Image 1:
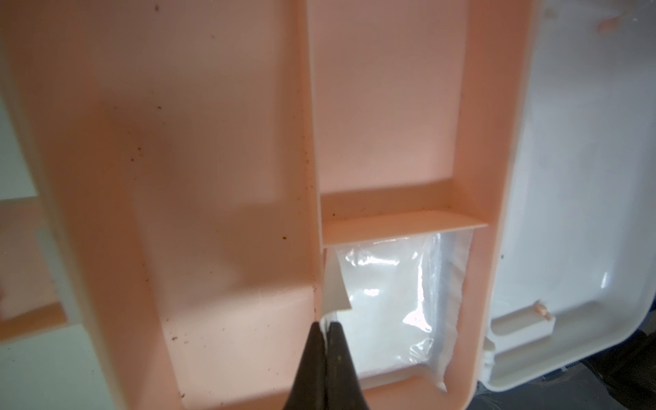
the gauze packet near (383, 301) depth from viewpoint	122 millimeters
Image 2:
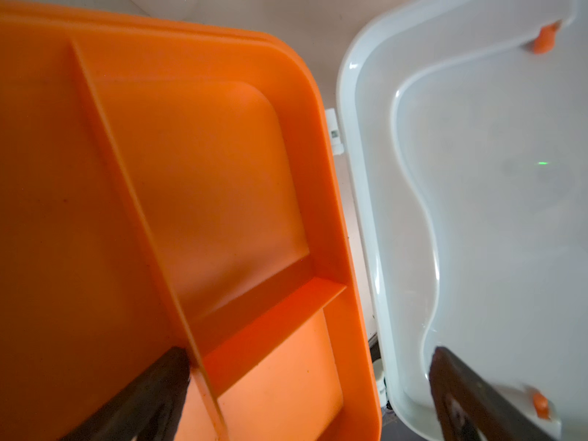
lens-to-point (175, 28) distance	84 millimeters
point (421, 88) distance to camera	119 millimeters
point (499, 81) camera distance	100 millimeters
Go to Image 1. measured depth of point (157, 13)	75 millimeters
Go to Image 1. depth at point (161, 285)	100 millimeters
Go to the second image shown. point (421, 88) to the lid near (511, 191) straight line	64 millimeters
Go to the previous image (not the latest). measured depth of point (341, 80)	91 millimeters
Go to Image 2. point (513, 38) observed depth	93 millimeters
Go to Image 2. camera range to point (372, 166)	135 millimeters
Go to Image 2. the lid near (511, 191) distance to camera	110 millimeters
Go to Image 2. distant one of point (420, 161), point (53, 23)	point (420, 161)
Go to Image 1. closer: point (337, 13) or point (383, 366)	point (337, 13)
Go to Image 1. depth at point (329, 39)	86 millimeters
